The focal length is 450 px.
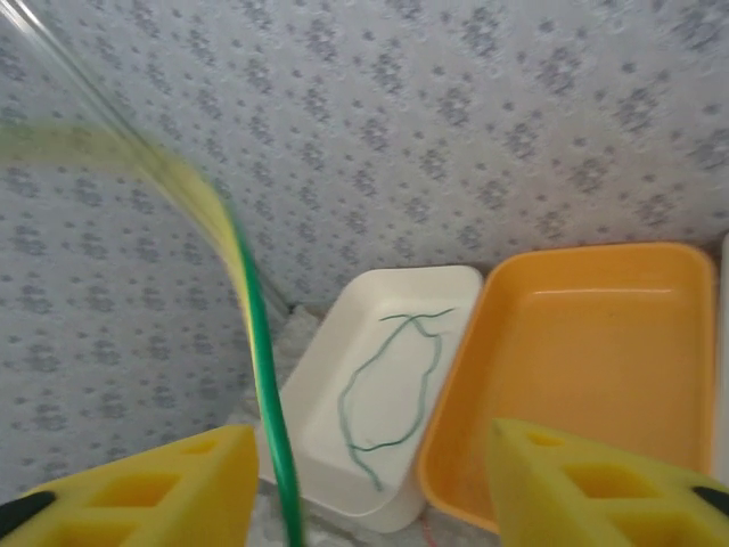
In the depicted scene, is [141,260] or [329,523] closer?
[329,523]

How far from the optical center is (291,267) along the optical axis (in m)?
0.896

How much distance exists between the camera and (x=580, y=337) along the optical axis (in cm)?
54.7

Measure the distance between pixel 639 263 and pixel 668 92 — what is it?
0.194 meters

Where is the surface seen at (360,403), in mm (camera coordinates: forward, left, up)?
(658, 8, -192)

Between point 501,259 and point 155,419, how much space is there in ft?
2.096

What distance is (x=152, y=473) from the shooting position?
0.071 metres

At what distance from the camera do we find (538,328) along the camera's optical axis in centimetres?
58.8

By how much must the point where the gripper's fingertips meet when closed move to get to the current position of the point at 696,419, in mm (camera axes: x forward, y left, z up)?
(321, -310, -102)

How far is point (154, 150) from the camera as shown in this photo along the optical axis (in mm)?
788

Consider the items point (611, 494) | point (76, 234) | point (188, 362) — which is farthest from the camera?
point (188, 362)

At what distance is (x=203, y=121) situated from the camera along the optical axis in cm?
69.0

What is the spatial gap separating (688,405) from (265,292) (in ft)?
2.478

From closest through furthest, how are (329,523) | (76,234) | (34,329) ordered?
(329,523), (34,329), (76,234)

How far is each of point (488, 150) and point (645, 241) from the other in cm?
22.4

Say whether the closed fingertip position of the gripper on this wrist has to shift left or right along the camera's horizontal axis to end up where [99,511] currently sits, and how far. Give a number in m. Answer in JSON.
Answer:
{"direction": "left", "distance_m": 0.038}

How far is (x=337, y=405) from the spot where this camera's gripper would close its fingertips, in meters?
0.611

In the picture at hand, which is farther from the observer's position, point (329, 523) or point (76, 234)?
point (76, 234)

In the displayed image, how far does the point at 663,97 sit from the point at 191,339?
31.23 inches

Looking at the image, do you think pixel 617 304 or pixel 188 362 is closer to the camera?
pixel 617 304

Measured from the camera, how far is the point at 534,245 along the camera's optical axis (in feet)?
2.020

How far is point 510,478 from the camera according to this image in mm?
80

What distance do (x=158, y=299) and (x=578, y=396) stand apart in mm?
682

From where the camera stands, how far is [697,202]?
484 mm

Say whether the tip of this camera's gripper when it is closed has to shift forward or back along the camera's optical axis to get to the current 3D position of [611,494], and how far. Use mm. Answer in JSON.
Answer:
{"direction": "back", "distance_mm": 21}

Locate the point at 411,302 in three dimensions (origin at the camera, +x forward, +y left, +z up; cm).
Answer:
(74.4, -7.6, -4.8)

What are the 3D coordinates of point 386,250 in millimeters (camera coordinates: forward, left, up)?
(744, -34, 40)
